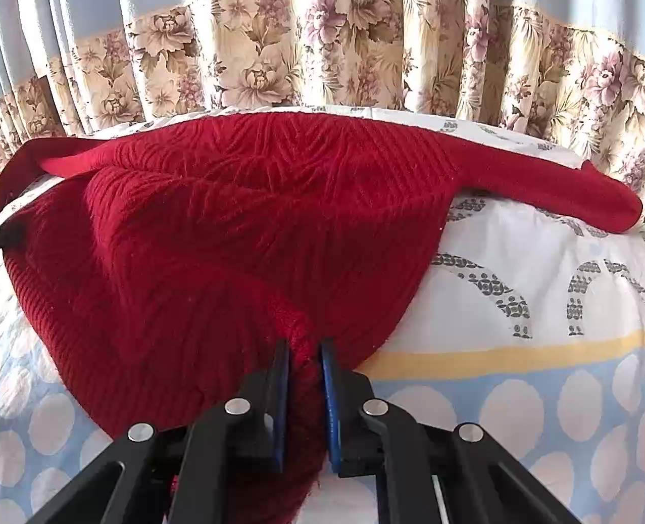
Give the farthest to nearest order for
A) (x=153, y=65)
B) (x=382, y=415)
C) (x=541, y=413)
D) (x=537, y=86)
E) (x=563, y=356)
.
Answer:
(x=153, y=65) > (x=537, y=86) > (x=563, y=356) > (x=541, y=413) > (x=382, y=415)

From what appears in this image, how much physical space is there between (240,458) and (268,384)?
28mm

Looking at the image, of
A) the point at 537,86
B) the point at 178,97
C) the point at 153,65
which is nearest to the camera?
the point at 537,86

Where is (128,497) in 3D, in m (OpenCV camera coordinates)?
(-0.039, 0.049, 0.041)

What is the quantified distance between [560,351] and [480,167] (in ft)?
0.598

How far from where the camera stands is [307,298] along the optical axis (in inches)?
6.75

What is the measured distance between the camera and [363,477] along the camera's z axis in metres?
0.124

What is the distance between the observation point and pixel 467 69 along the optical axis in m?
0.474

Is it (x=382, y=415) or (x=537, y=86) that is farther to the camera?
(x=537, y=86)

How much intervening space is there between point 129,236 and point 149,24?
72.4 cm

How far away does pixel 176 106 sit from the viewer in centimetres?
70.0

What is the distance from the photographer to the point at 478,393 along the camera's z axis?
0.491ft

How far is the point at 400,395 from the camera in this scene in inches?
6.05

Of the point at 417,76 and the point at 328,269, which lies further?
the point at 417,76

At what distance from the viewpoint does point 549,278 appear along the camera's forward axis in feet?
0.670

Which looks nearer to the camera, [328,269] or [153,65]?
[328,269]

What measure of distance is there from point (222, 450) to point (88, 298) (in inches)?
6.46

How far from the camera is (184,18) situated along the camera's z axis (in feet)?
1.782

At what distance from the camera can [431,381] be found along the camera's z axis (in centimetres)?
15.8

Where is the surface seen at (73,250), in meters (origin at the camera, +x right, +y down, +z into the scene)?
(-0.192, -0.011, 0.186)

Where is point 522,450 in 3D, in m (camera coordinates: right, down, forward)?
(0.112, 0.102, 0.122)

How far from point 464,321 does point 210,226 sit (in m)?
0.171

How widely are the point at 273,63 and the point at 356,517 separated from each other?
0.775 metres
